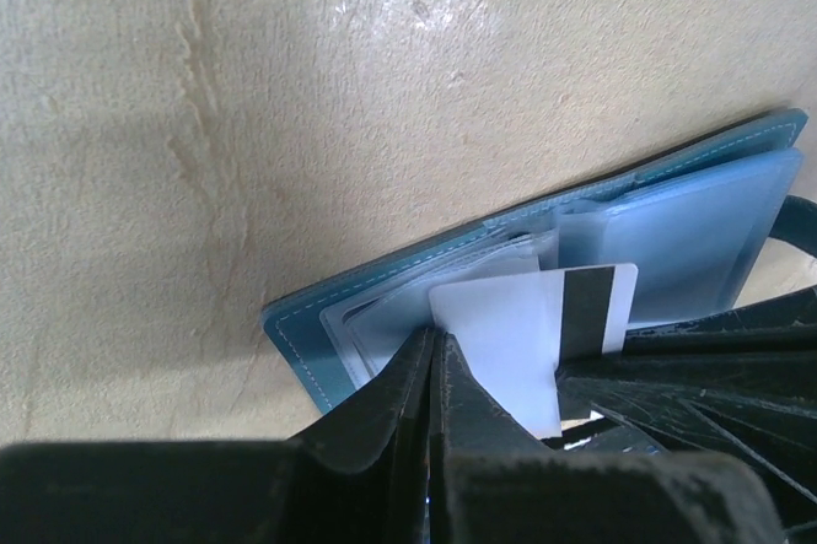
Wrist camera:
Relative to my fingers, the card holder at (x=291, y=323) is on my left.
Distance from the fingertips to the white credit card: 2.9 centimetres.
